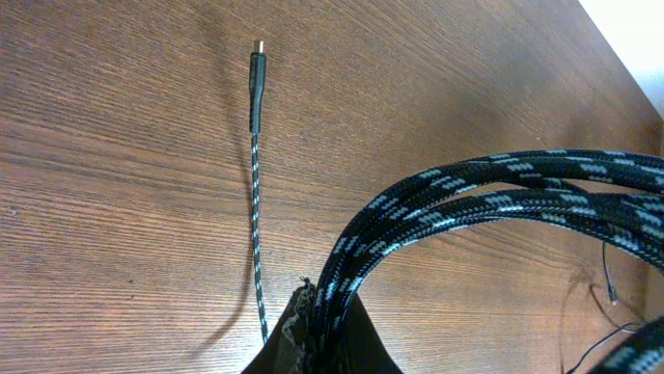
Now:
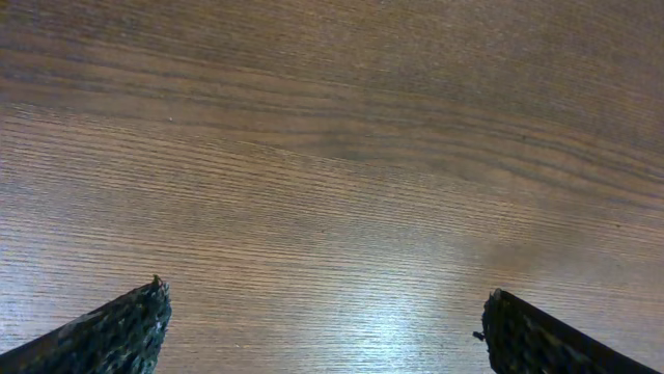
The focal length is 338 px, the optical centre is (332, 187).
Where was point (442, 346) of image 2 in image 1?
[409, 359]
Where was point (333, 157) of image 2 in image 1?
hidden
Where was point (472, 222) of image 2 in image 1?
[424, 273]
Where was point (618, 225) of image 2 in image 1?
[490, 269]
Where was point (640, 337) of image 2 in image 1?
[503, 338]
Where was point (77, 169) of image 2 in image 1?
[208, 252]
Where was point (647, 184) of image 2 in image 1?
[501, 244]
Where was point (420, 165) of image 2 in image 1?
hidden
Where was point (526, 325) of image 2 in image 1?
on the gripper
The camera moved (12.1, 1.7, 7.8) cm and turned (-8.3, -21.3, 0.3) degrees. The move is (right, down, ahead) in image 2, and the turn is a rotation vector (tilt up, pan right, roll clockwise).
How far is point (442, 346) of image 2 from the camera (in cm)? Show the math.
Match in image 1: (409, 359)
Lens distortion: small
Without the rotation = (409, 359) rotated by (8.3, 21.3, -0.3) degrees = (551, 323)
Disparity in x = 551 - 442 = 109 px
Pixels from centre = 551 - 332 = 219 px
Depth = (focal length × move right - pixels from centre × move ahead) / disparity = (338 × 12.1 - 219 × 7.8) / 109 = (4089.8 - 1708.2) / 109 = 2381.6 / 109 = 21.8 cm
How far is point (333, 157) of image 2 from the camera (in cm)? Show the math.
Match in image 1: hidden, so can't triangulate
Depth ≈ 18.0 cm
